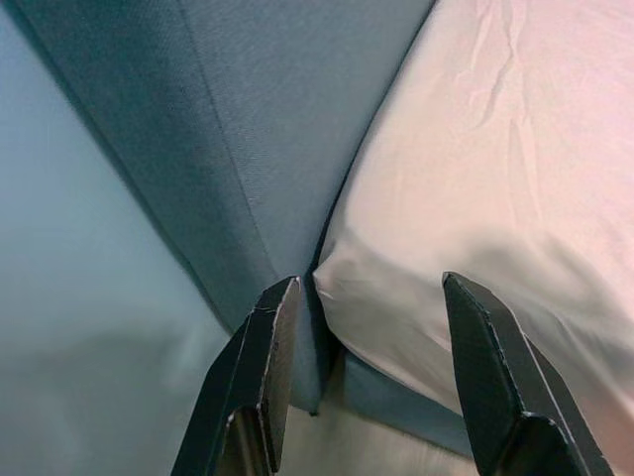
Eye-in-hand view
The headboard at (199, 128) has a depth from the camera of 20.3 centimeters.
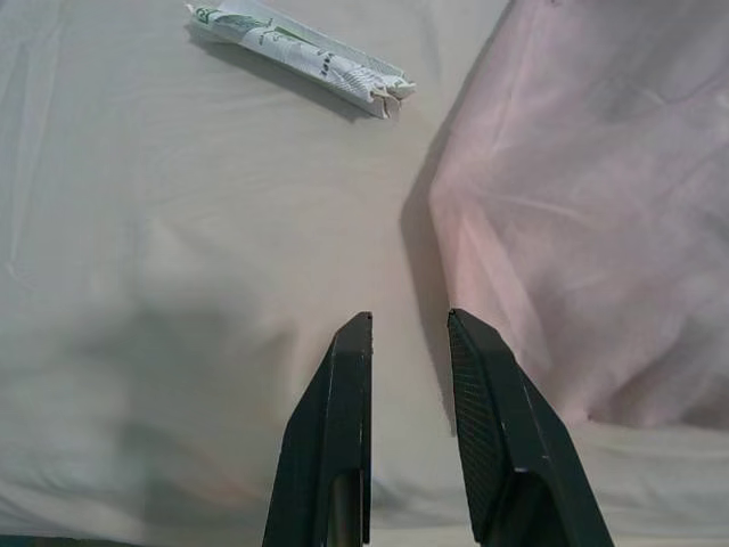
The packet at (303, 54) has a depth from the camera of 25.3 centimeters.
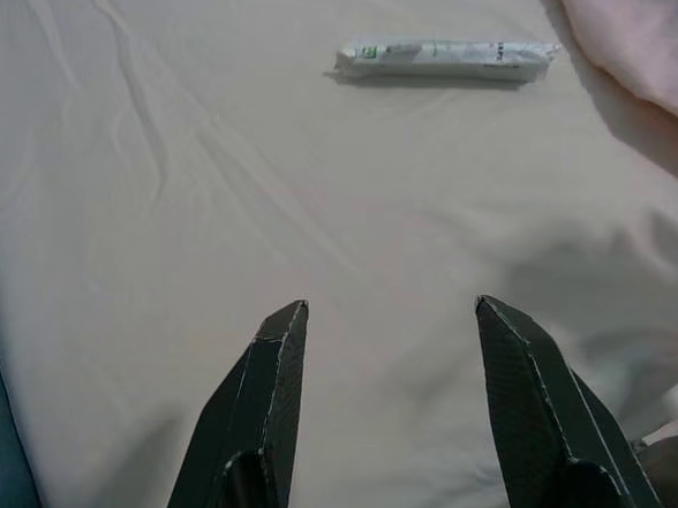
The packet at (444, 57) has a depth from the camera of 31.8 centimeters.
